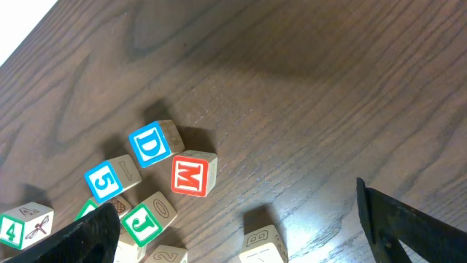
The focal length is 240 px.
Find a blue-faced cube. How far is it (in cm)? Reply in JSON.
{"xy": [156, 142], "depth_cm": 19.2}
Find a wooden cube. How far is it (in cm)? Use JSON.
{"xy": [26, 220], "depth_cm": 22.8}
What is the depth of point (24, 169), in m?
0.258
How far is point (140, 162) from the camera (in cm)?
19.6
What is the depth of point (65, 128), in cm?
24.4
